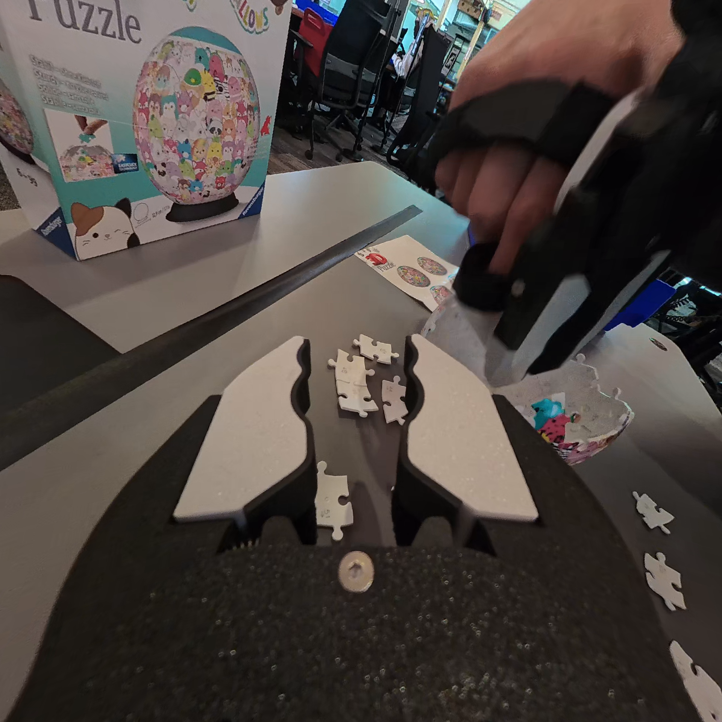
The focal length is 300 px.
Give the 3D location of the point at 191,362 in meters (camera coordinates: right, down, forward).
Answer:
(-0.110, 0.001, 0.196)

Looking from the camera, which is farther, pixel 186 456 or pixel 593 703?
pixel 186 456

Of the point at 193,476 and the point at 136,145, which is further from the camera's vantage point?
the point at 136,145

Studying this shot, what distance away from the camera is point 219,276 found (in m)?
0.258

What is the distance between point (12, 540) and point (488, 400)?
0.185 metres

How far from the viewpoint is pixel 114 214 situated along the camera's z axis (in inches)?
8.49

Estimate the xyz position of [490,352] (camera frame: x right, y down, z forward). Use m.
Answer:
(0.070, -0.004, 0.164)

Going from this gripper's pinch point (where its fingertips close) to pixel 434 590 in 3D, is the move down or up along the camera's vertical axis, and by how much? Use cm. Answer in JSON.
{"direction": "down", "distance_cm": 4.5}

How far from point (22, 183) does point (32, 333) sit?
0.334 feet

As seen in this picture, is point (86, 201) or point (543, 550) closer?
point (543, 550)

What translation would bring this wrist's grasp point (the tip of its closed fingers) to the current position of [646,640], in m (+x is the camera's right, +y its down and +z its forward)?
(0.044, 0.051, -0.098)

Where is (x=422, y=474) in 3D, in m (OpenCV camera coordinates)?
(0.014, 0.026, 0.069)

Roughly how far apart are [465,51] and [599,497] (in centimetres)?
702.6

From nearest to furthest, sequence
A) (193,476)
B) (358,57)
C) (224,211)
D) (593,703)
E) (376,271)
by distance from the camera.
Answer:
(593,703) → (193,476) → (224,211) → (376,271) → (358,57)

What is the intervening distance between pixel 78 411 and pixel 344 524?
14.9cm

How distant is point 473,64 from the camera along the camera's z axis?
13.3 cm

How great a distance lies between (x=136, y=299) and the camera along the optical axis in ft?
0.696

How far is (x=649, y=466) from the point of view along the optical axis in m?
0.308

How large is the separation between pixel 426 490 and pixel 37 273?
0.273 m

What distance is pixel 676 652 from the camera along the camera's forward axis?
0.608 feet

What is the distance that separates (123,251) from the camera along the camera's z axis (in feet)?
0.777

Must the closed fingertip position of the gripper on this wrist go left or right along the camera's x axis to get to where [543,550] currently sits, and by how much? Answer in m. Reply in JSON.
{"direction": "right", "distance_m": 0.035}

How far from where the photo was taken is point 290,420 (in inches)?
3.27

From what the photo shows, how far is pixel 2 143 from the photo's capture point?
0.176 meters

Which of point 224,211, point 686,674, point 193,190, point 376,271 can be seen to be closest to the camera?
point 686,674

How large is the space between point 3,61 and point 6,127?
0.038 meters

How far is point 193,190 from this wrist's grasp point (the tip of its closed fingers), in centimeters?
22.9
